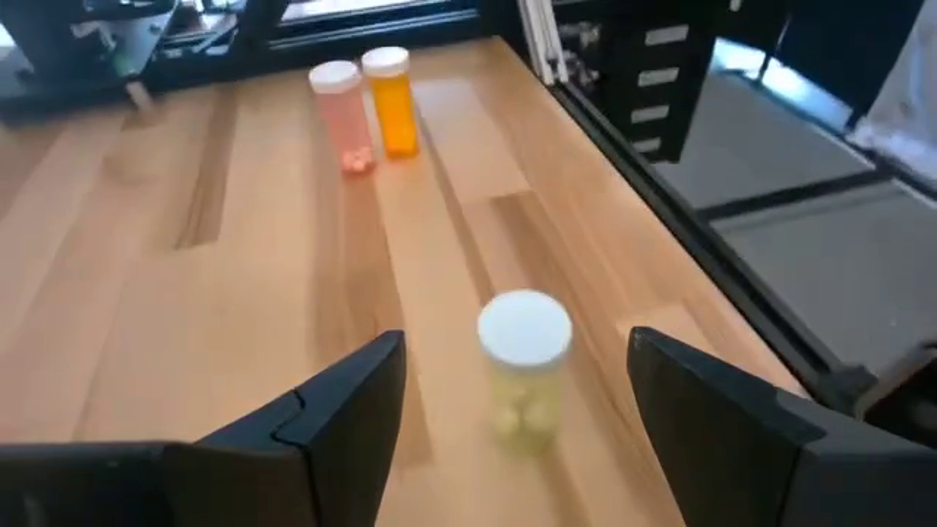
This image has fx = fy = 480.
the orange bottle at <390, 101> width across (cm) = 2.2
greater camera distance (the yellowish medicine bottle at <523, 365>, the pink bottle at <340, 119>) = pink bottle
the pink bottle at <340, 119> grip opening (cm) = 2.3
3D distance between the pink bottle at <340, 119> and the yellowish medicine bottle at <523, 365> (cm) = 20.6
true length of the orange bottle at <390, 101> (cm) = 6.4
